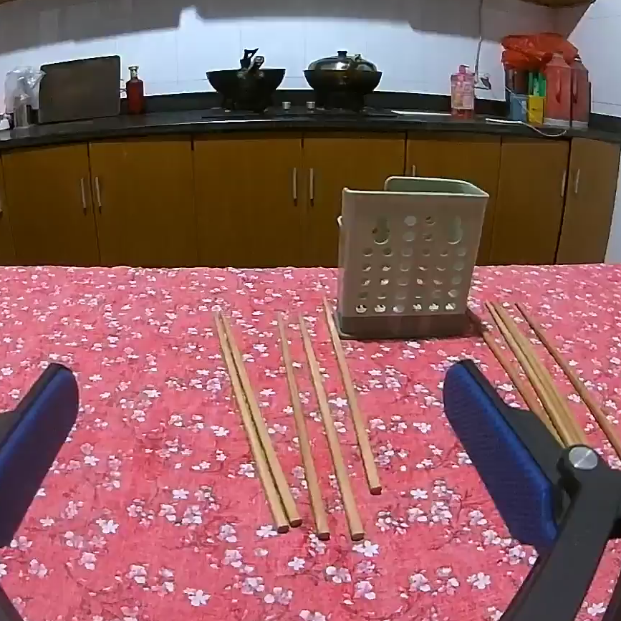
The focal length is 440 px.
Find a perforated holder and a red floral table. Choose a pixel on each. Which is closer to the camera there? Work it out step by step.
Perforated holder: pixel (408, 265), depth ~ 38.6 cm
Red floral table: pixel (122, 566), depth ~ 18.1 cm
Depths: 18.1 < 38.6
Answer: red floral table
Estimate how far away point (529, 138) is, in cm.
151.6
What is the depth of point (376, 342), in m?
0.404
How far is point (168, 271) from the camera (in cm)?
56.4
